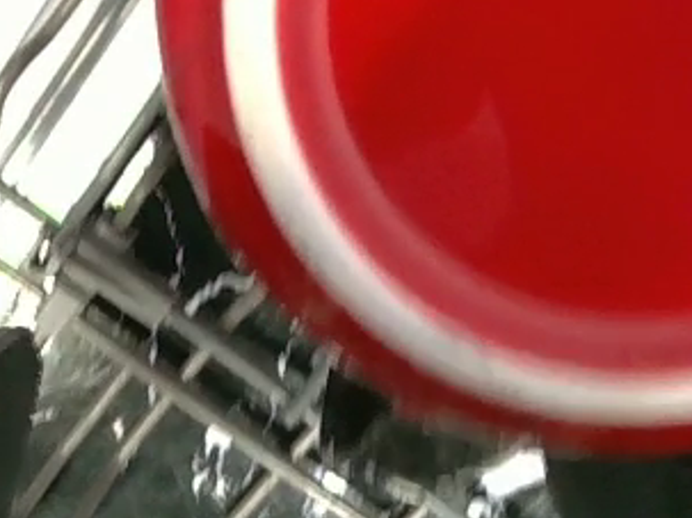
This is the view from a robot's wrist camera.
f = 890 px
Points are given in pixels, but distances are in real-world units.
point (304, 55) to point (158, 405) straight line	0.133 m
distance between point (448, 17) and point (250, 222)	0.024 m
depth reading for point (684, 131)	0.078 m
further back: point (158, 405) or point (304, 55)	Point (158, 405)
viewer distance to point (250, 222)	0.074 m
